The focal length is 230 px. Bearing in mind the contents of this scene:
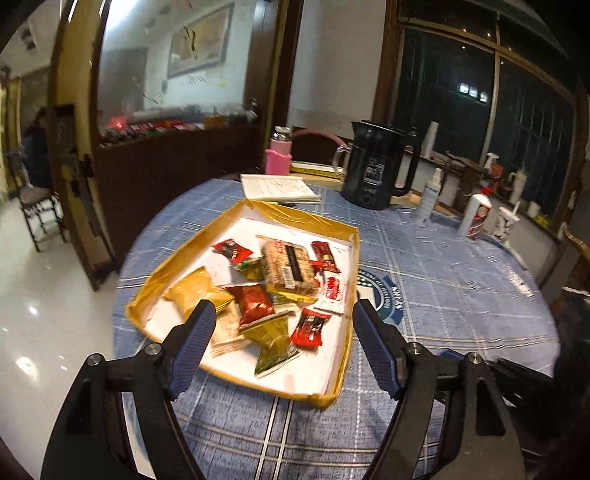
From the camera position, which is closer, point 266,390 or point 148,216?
point 266,390

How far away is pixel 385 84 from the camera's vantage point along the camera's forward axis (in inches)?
51.22

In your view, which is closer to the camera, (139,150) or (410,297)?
(410,297)

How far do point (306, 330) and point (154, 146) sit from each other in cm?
126.7

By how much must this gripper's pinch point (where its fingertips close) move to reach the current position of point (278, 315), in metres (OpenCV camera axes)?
(-0.005, 0.040, 0.092)

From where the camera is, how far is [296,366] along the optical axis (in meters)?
0.210

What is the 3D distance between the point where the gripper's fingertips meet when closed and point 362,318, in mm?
49

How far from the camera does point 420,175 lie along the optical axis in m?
1.408

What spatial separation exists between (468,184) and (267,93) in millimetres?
1621

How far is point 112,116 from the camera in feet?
2.765

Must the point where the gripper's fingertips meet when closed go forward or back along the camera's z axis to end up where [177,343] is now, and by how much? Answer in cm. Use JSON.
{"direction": "back", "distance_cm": 5.6}

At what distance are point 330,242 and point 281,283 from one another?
0.192 m

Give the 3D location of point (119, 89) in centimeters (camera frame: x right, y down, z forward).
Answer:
(-89.0, -82.6, 77.1)

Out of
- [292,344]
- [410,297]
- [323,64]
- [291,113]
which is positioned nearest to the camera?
[292,344]

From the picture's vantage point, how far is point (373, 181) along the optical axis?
22.03 inches

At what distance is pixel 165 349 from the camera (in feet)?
0.230

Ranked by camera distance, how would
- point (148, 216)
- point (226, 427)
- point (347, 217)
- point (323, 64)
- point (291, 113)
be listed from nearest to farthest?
1. point (226, 427)
2. point (347, 217)
3. point (148, 216)
4. point (323, 64)
5. point (291, 113)

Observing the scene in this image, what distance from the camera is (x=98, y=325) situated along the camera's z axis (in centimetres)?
89.7

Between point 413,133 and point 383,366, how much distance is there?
1.876 meters

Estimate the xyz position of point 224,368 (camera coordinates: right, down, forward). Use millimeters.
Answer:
(-59, 126, 196)

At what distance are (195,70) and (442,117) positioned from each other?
179.6 centimetres

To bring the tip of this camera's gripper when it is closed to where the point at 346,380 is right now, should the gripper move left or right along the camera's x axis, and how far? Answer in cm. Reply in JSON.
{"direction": "right", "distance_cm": 6.6}

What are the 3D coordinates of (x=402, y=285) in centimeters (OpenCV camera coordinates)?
(20.0, 7.3, 34.3)

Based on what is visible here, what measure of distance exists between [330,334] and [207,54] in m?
1.726

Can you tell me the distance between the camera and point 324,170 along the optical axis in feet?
2.871

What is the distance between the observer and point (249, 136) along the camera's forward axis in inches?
61.72

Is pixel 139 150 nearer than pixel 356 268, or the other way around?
pixel 356 268
